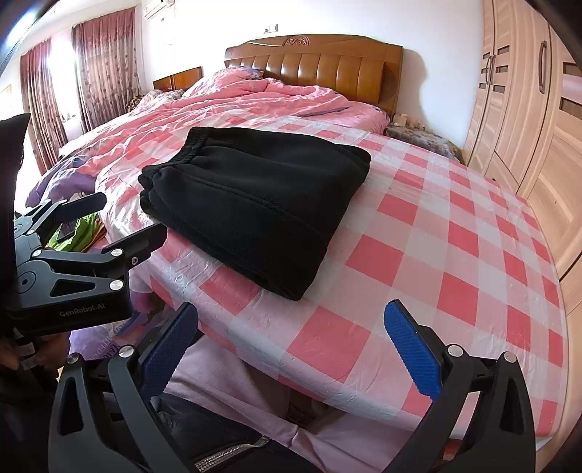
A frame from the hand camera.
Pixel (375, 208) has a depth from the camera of 0.30 meters.
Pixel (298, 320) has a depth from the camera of 0.19 meters.
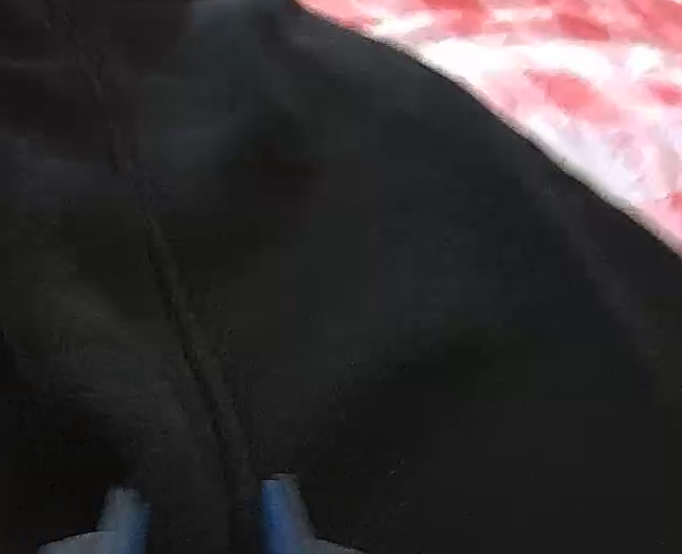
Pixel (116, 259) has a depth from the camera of 0.17 meters.
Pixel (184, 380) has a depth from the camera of 0.15 meters.
